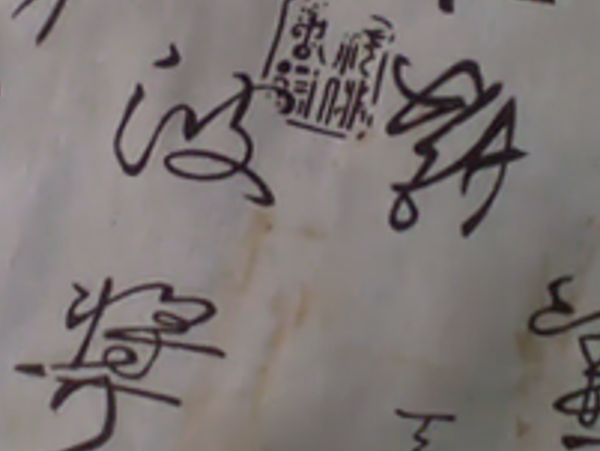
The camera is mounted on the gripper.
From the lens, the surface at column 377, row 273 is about 314mm away.
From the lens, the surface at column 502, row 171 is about 318mm away.
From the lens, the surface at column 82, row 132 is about 309mm away.
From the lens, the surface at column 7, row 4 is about 309mm away.
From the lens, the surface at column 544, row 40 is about 322mm away.
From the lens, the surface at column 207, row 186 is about 312mm away.
